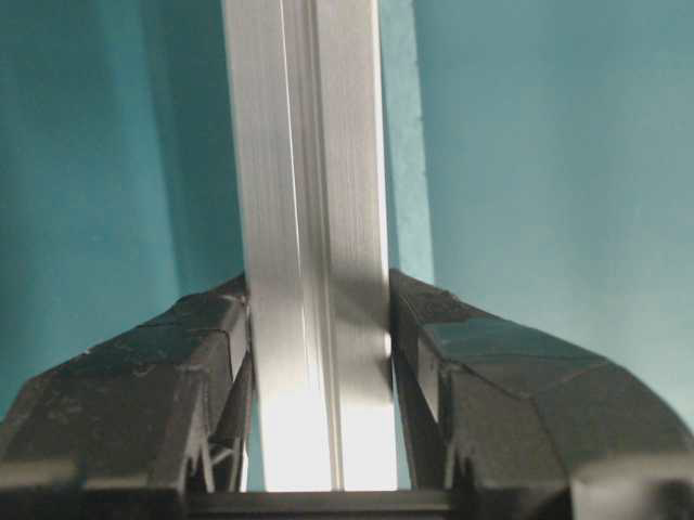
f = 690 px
Query: How much further from the lens than the rail @ column 309, row 217 is the surface at column 28, row 325? Answer in a sentence.
Result: It's 0.108 m farther away.
Query: Can you tell how far the surface at column 256, row 258 is from the camera? Answer in a sentence.
Result: Its depth is about 0.139 m.
Query: I want to know how far the surface at column 684, row 102 is from the camera. Tell me briefly.
Result: Depth: 0.228 m.
Query: distance from the rail @ column 309, row 217 to the surface at column 684, row 102? Answer in a sentence.
Result: It's about 0.156 m.
Query: Hey, which is nearer the camera, the surface at column 285, row 366 or the surface at column 567, row 222? Answer in a sentence.
Result: The surface at column 285, row 366 is closer to the camera.
Query: Quick sanity check: the surface at column 529, row 112 more than 0.3 m out from the camera?
Result: Nope.
